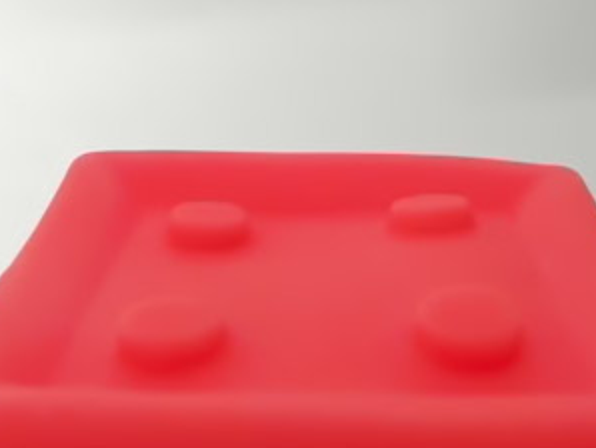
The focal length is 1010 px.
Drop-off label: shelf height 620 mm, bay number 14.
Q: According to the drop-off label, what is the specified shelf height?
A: 620 mm
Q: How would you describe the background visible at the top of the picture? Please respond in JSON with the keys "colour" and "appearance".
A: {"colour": "light grey", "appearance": "plain and blurred"}
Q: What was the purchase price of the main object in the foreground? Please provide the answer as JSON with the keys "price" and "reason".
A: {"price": null, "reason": "The price cannot be determined from the photo."}
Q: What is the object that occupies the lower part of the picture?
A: It is a red, tray-like object with a raised rim and four rounded bumps inside it.
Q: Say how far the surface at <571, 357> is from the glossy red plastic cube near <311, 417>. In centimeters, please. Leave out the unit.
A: 2.0
